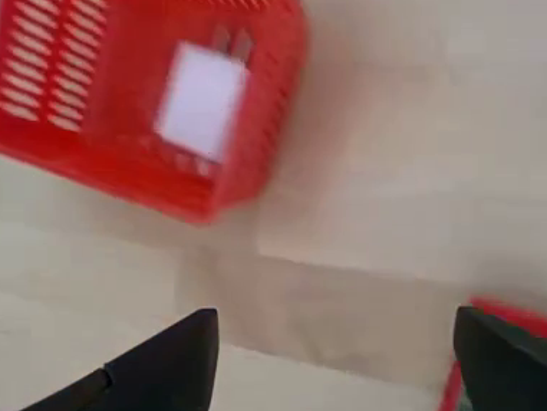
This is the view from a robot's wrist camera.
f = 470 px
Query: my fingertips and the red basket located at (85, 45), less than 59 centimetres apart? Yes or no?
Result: yes
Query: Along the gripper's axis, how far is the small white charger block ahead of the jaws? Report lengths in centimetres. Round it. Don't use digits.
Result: thirteen centimetres
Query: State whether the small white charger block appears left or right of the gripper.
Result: left
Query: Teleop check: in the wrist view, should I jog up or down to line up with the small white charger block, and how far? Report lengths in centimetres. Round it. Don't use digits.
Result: six centimetres up
